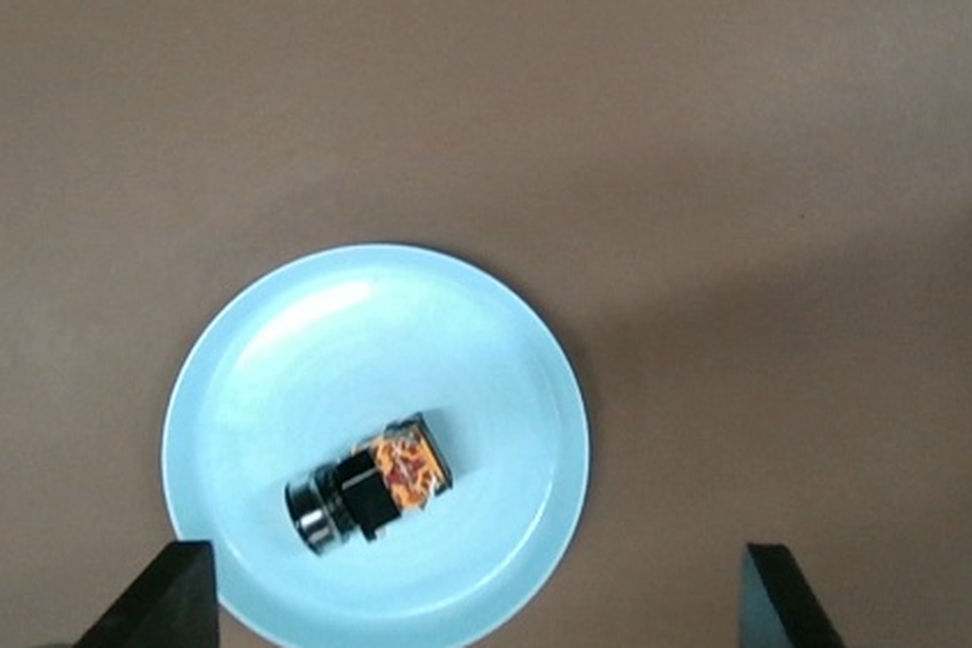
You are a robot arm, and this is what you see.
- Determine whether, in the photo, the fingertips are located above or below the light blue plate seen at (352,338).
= below
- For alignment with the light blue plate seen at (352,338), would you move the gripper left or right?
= left
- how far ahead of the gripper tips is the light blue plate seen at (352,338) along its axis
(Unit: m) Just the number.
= 0.234
